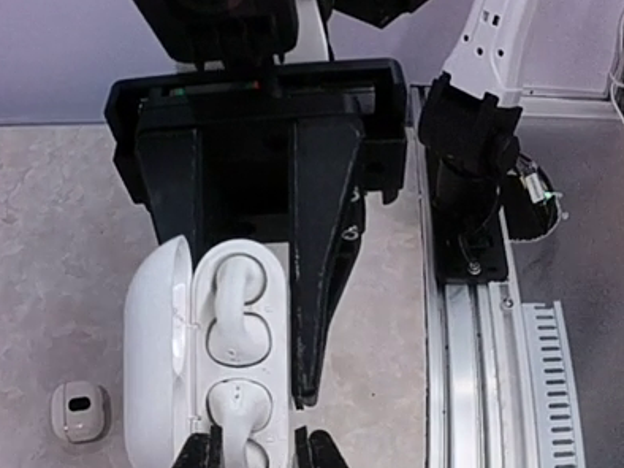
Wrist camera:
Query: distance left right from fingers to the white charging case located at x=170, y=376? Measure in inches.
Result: Just about 0.7 inches left.
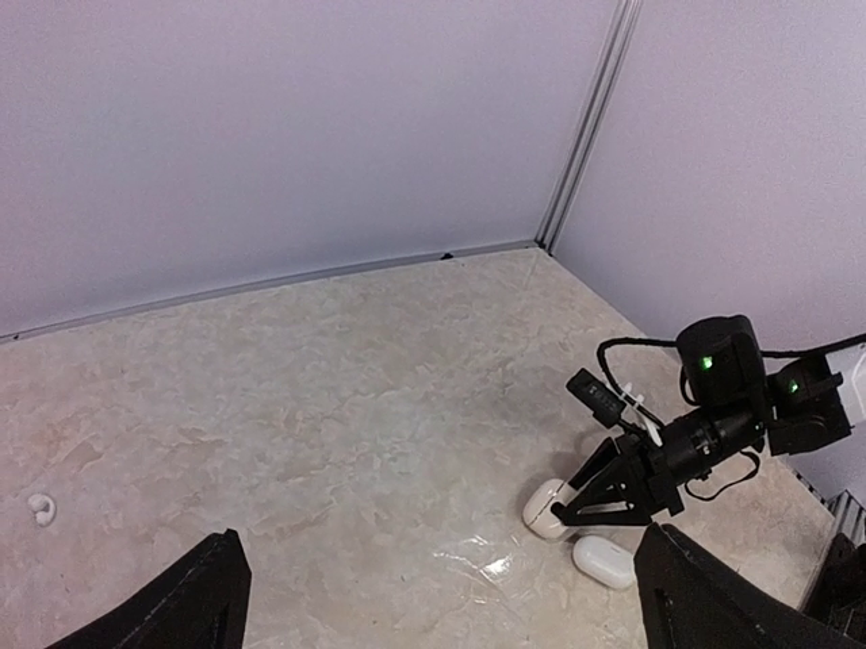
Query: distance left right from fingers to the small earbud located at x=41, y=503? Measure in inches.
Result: Just about 13.3 inches left.
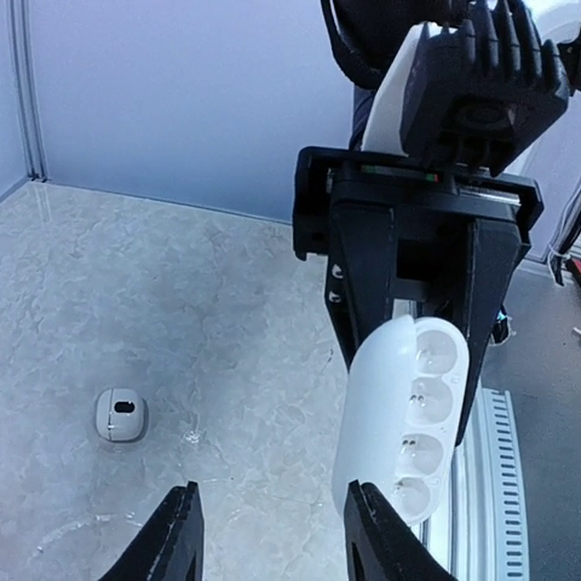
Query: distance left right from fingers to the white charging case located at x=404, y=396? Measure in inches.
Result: Just about 1.4 inches right.
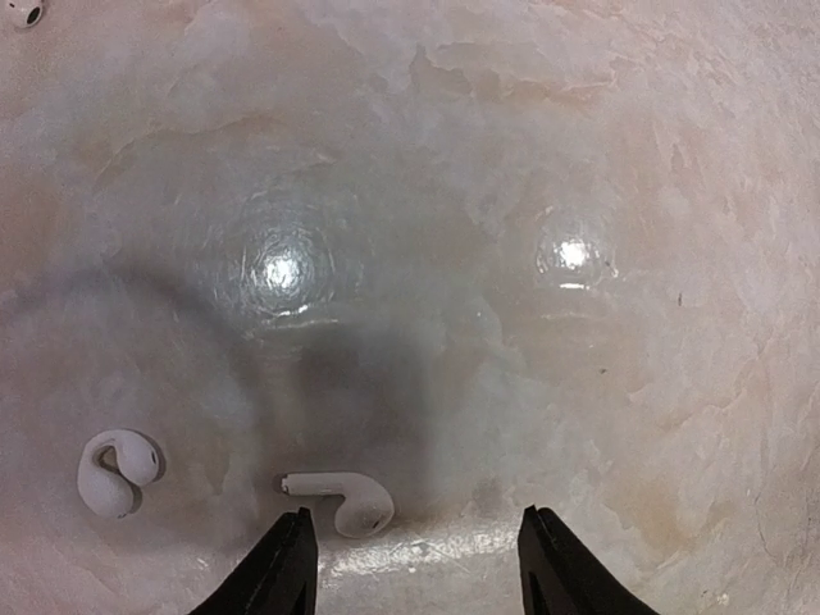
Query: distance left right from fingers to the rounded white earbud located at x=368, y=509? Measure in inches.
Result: Just about 0.5 inches left.
